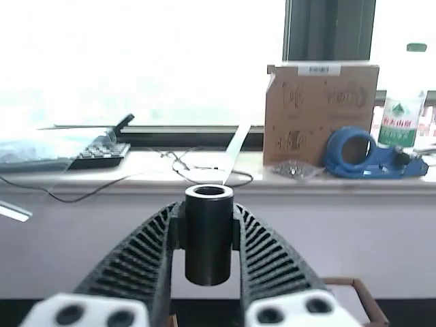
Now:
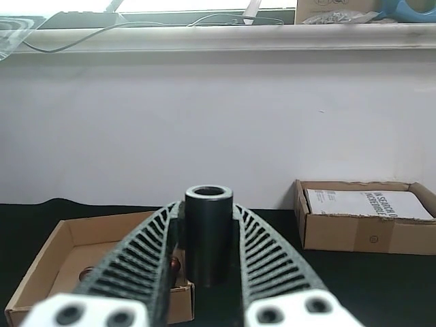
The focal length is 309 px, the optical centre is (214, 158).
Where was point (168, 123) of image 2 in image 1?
hidden
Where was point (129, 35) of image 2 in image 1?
[136, 182]
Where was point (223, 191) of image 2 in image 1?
on the gripper
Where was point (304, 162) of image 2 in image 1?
hidden
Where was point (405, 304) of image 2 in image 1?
out of view
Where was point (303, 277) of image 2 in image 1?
on the gripper
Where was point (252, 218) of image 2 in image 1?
on the gripper
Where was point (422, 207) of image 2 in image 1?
[361, 305]
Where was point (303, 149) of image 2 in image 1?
hidden
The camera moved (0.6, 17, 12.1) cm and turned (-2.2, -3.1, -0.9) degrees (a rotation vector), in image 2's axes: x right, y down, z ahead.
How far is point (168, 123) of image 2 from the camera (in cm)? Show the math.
Match in image 1: hidden, so can't triangulate
Depth ≈ 46.3 cm
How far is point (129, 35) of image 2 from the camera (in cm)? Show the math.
Match in image 1: (136, 182)
Lens distortion: small
Without the rotation = (136, 182) rotated by (2.2, 3.1, 0.9) degrees = (153, 169)
Disparity in y = 169 - 35 = 134 px
Pixels from centre = 169 - 158 = 11 px
Depth = (focal length · move down - pixels from centre · move ahead) / disparity = (309 · 17 - 11 · 12.1) / 134 = (5253 - 133.1) / 134 = 5119.9 / 134 = 38.2 cm
